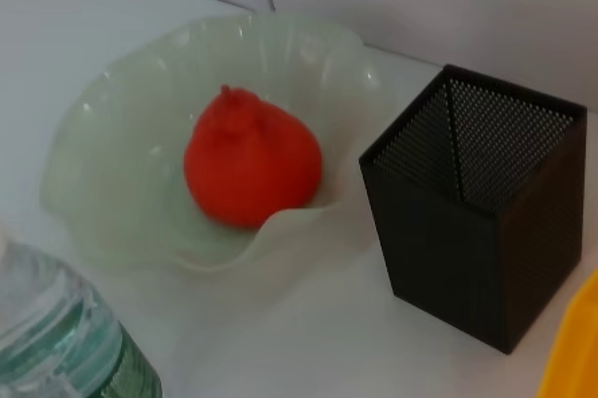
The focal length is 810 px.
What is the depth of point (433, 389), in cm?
40.4
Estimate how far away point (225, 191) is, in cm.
47.3
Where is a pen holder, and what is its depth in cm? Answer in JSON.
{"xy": [481, 217], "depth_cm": 33.0}
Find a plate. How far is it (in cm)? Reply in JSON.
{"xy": [93, 129], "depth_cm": 53.7}
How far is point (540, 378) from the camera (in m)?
0.393
